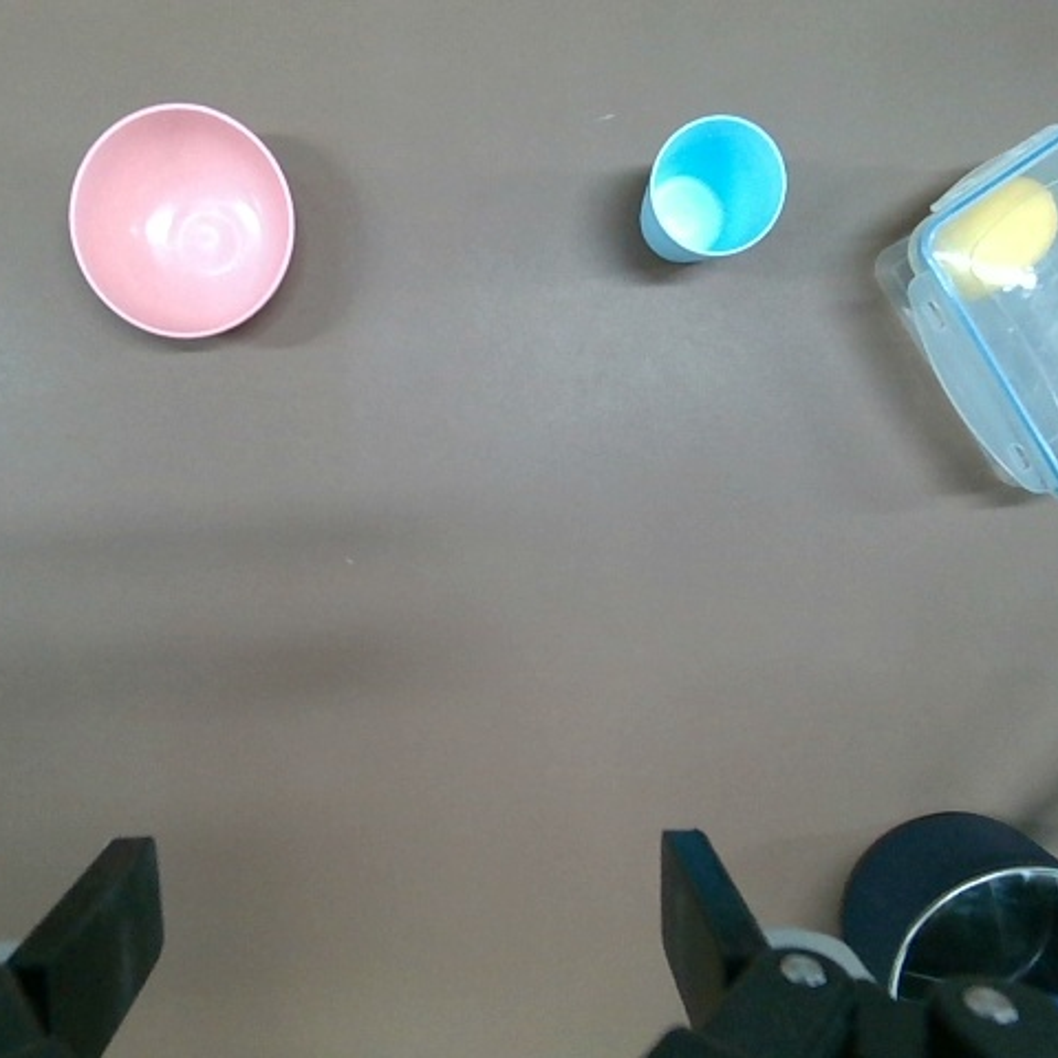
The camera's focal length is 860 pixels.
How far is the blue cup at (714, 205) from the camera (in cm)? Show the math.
Physical size ≈ 8.4 cm
Opposite edges: (714, 115), (714, 256)
Size in the image = 256 - 115 = 141 px
Depth = focal length · physical size / size in the image = 860 · 8.4 / 141 = 51.2 cm
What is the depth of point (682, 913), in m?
0.133
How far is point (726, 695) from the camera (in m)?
0.594
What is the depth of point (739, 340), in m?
0.563
